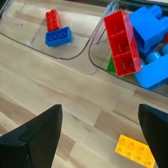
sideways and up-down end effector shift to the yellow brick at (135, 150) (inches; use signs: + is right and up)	(+3, -5)
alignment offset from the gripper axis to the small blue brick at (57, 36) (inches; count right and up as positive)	(-3, +1)
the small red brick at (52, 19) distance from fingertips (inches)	14
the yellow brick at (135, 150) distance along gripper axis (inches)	4
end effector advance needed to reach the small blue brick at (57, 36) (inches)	12
